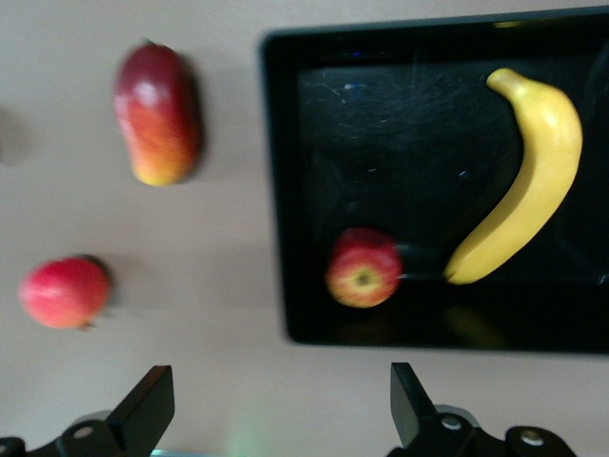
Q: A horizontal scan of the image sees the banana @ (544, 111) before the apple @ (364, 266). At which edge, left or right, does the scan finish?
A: left
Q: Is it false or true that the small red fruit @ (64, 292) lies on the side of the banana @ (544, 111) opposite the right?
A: true
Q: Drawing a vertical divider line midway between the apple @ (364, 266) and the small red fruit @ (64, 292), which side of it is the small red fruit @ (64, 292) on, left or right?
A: left
